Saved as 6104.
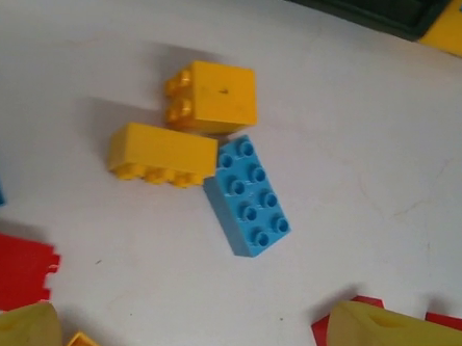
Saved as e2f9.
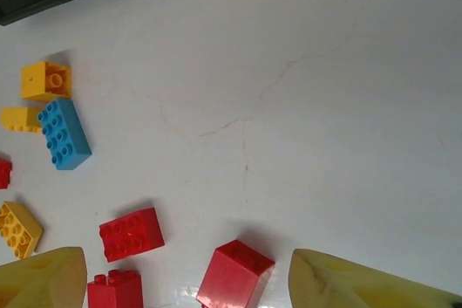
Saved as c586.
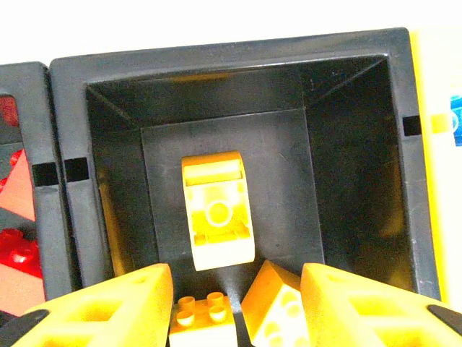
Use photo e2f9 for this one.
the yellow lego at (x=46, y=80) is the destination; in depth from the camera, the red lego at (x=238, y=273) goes farther
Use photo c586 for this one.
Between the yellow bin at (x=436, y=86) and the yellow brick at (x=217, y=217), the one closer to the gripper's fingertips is the yellow brick.
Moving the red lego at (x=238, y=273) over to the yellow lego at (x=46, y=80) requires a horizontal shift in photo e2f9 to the left.
